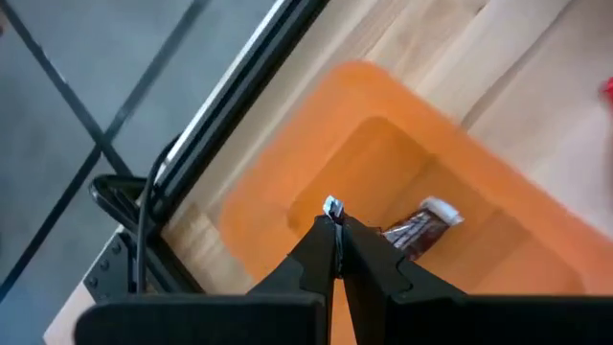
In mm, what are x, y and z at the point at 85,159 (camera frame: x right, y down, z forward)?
(-1112, -79, 1529)

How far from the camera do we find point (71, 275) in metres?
1.506

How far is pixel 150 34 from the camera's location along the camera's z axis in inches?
56.25

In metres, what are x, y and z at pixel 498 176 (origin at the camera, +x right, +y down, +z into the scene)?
(0.116, 0.001, 0.188)

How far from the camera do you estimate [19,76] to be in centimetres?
177.7

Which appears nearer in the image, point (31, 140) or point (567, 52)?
point (567, 52)

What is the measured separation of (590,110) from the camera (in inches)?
6.86

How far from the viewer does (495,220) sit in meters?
0.187

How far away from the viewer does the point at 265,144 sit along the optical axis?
9.70 inches

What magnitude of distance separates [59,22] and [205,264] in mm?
2115

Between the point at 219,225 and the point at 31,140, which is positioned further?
the point at 31,140

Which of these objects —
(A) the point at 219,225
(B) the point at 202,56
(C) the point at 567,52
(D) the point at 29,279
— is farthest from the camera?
(D) the point at 29,279

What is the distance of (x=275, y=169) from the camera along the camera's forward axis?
0.240m

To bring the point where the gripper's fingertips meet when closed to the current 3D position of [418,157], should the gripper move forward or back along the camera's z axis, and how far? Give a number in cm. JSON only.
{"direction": "forward", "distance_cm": 9.6}

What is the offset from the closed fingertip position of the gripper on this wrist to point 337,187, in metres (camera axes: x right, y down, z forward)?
(0.010, -0.010, 0.113)

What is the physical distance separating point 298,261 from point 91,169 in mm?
1791

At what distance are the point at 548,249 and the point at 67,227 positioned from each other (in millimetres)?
1933

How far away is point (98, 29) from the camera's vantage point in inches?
61.57

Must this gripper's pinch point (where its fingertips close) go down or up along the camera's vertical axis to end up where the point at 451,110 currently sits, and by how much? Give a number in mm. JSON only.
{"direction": "up", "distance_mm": 61}

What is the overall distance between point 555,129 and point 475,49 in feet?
0.224

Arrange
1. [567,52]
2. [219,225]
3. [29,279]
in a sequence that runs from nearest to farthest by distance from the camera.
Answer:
[567,52] → [219,225] → [29,279]

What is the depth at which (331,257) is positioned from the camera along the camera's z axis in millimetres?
75

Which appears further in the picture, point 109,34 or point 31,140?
point 31,140

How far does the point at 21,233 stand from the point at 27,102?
2.405 ft

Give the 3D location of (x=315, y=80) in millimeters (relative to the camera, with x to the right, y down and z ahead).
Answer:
(5, -72, 235)

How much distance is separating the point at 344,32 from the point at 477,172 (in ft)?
0.447

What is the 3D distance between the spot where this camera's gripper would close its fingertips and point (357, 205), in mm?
110
